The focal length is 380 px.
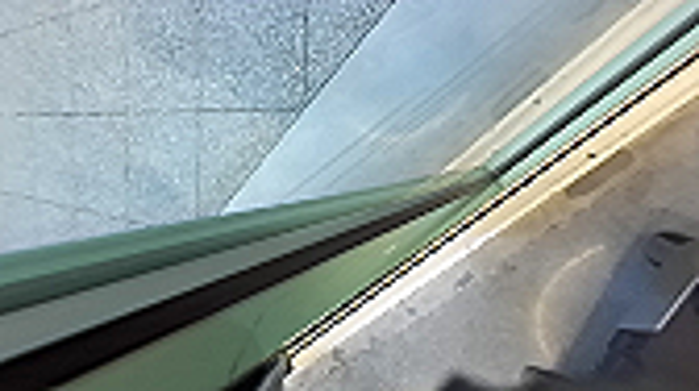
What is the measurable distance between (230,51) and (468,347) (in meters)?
1.063

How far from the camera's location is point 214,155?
1097 millimetres

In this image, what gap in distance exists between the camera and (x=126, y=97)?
1.178 meters

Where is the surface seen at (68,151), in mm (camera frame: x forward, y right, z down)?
(1340, -999, -157)

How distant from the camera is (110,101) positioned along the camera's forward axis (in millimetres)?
1208

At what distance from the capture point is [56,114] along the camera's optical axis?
1339 millimetres

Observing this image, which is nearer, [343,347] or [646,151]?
[646,151]

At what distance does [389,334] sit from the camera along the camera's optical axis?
47.37 inches

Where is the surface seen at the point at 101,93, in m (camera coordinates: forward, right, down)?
(1.208, -0.793, -0.330)

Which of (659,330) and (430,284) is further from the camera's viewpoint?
(430,284)

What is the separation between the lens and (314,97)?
0.970 meters

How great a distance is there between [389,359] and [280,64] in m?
0.956

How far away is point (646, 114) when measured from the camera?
32.19 inches

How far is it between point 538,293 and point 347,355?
659 mm

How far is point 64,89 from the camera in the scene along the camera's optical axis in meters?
1.282

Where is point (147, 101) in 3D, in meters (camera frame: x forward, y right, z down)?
(1.145, -0.612, -0.287)

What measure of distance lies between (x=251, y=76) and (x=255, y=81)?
0.016 meters

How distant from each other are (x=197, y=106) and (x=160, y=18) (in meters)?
0.269

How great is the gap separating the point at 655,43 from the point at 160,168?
1237 millimetres

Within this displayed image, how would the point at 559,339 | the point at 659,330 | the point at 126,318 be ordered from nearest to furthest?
1. the point at 126,318
2. the point at 659,330
3. the point at 559,339

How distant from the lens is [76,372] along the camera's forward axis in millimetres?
118

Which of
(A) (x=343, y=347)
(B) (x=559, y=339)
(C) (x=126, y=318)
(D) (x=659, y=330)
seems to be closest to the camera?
(C) (x=126, y=318)

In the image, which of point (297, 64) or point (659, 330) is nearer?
point (659, 330)
